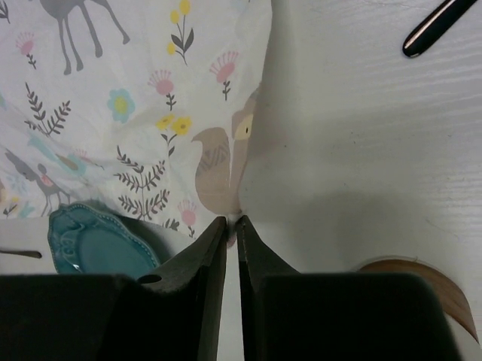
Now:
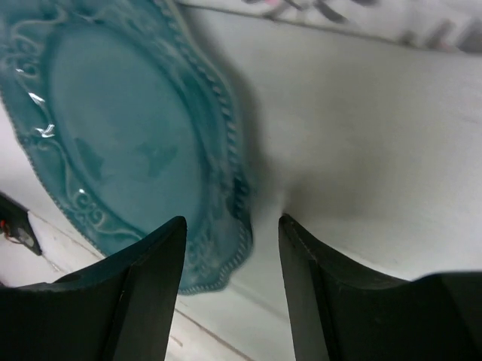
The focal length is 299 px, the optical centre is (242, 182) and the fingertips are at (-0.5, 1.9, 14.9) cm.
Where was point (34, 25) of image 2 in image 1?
[70, 232]
